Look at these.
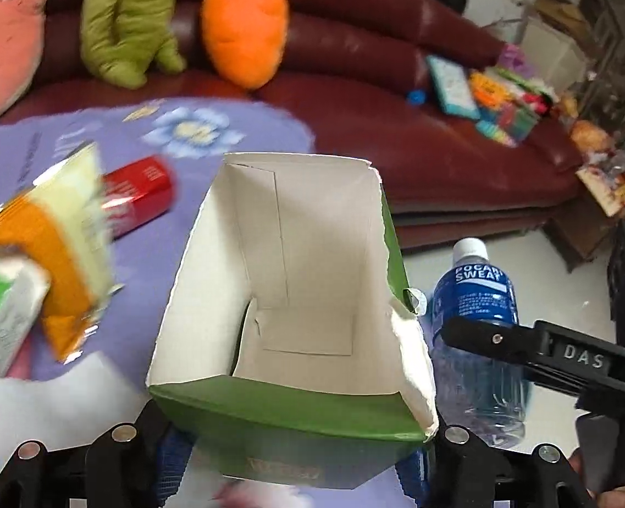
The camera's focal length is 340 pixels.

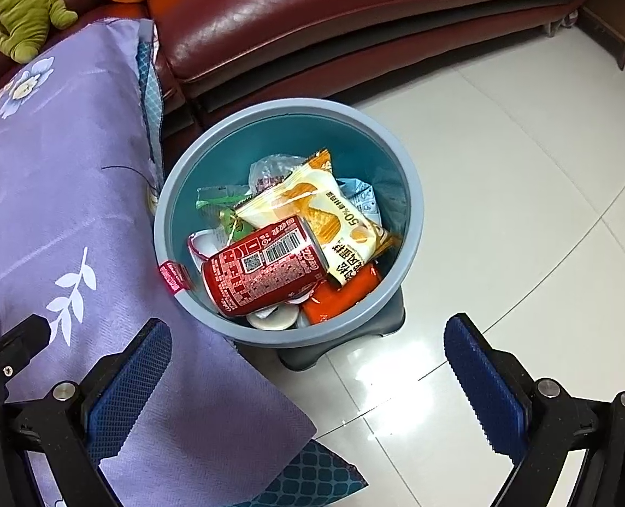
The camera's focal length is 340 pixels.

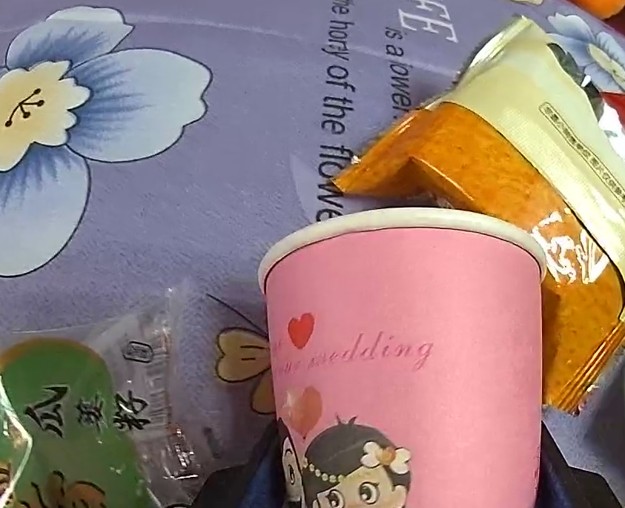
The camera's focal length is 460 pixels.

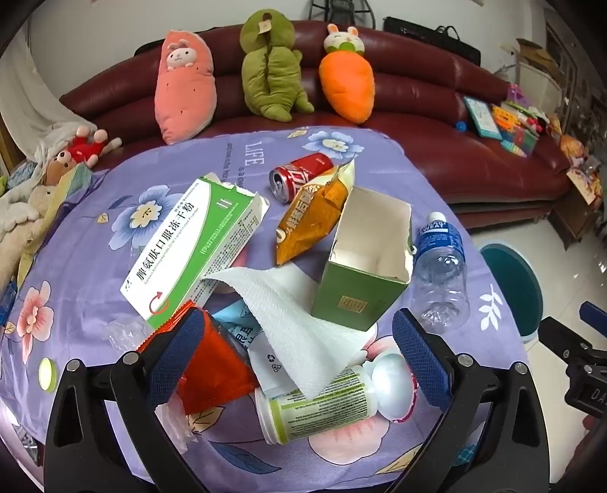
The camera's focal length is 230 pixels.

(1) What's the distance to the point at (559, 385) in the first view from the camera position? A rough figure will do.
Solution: The depth is 13 centimetres.
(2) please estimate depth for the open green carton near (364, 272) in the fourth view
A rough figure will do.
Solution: 16 centimetres, roughly.
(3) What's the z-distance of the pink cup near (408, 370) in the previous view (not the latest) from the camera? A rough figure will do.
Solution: About 8 centimetres.
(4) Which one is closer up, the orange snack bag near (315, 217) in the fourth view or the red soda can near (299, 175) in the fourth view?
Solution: Pretty sure it's the orange snack bag.
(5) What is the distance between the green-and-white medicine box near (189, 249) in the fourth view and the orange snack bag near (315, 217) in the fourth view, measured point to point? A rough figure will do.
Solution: 12 centimetres or so.
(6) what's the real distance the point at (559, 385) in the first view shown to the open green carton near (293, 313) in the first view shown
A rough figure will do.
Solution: It's about 15 centimetres.
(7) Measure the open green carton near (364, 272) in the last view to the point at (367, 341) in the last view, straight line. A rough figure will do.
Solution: About 10 centimetres.
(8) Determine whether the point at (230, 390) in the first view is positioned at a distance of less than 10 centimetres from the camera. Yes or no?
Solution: yes
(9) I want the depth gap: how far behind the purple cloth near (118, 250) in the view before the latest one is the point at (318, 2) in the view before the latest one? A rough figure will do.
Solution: Just about 10 centimetres.
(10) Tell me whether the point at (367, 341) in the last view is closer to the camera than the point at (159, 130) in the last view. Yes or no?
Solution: yes
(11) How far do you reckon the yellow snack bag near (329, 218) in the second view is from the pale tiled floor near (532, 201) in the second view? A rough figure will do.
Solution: I get 69 centimetres.
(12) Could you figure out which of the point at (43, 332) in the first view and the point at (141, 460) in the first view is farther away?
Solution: That's the point at (43, 332) in the first view.
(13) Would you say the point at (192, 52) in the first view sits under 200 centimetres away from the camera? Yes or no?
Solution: yes
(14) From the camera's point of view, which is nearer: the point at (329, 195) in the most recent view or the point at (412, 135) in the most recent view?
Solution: the point at (329, 195) in the most recent view
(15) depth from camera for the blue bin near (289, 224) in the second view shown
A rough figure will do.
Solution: About 26 centimetres.
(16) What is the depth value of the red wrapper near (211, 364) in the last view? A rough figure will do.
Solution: Its depth is about 17 centimetres.
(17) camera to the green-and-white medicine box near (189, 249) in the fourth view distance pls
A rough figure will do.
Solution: 19 centimetres, roughly.
